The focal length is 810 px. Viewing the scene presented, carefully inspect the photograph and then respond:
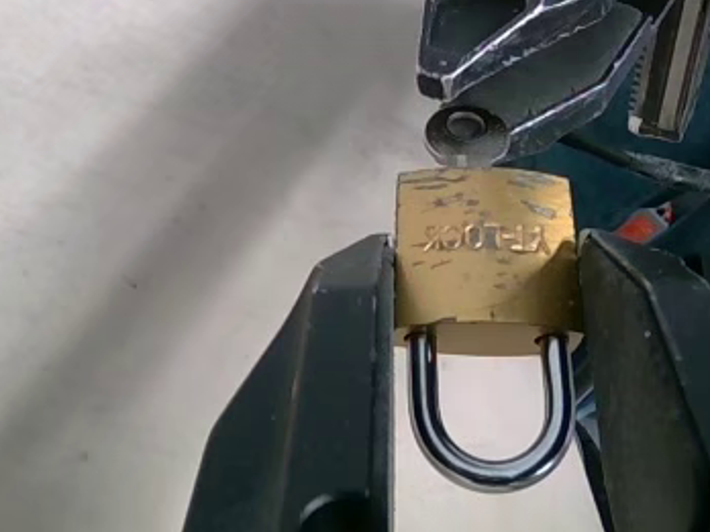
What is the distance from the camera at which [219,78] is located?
0.222 meters

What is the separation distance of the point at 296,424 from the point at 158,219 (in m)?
0.124

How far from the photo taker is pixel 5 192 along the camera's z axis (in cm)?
16.1

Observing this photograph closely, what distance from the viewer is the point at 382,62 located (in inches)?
10.91

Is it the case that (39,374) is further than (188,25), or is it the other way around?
(188,25)

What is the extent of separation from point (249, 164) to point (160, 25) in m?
0.047

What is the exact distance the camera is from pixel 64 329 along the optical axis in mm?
154

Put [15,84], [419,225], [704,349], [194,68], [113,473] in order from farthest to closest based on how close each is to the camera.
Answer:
[194,68]
[15,84]
[113,473]
[419,225]
[704,349]

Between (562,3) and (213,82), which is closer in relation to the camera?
(562,3)

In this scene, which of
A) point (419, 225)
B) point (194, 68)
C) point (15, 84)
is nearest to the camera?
point (419, 225)

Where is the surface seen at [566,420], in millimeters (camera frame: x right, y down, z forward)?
(24, 18, 92)

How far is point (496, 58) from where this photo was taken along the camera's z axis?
0.104 metres

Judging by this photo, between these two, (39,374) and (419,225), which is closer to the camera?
(419,225)

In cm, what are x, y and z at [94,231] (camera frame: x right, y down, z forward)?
(-5.3, -0.7, 17.0)

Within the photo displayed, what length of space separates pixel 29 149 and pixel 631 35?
122 millimetres

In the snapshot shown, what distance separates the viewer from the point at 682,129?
6.74 inches

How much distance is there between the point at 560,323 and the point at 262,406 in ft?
0.129

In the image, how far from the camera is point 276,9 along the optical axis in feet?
0.838

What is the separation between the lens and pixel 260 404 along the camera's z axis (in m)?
0.071

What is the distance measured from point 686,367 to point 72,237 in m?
0.131

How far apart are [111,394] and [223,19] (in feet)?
0.420

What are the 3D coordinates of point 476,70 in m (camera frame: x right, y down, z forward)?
(0.016, -0.026, 0.104)

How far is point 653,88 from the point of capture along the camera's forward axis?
6.48 inches
